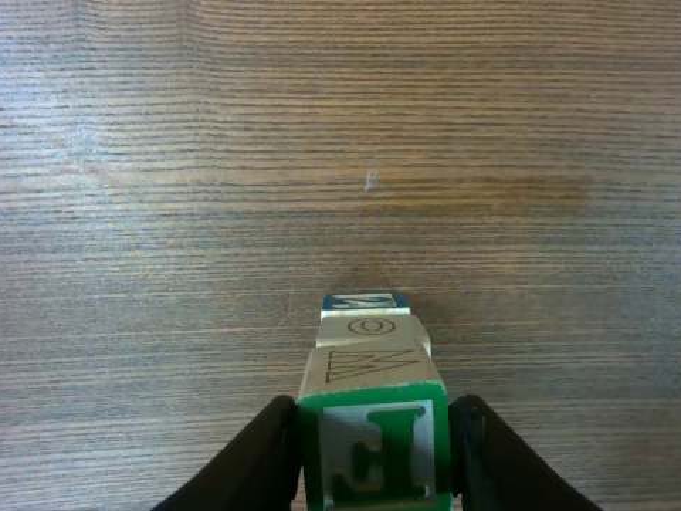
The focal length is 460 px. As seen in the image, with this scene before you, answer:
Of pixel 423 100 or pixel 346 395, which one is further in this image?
pixel 423 100

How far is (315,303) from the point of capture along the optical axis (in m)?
0.180

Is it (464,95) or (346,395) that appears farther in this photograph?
(464,95)

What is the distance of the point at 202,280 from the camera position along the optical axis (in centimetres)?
18.0

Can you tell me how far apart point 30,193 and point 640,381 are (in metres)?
0.249

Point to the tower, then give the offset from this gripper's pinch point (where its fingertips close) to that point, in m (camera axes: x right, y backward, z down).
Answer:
(369,356), offset (0.000, -0.015, -0.010)

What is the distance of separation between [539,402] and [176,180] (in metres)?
0.167

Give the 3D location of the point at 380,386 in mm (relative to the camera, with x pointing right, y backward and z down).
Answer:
(8, -91, 26)

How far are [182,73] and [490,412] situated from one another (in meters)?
0.156

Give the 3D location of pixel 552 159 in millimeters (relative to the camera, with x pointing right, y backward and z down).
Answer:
(82, -172, -37)

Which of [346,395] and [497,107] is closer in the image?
[346,395]

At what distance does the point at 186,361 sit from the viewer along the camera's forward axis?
18.3 centimetres

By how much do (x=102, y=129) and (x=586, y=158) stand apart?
0.182 m

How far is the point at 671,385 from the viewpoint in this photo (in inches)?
7.06

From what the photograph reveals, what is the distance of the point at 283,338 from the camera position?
181mm

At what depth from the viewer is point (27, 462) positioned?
189 millimetres

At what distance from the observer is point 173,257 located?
179 millimetres

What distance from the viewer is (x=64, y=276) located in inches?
7.12
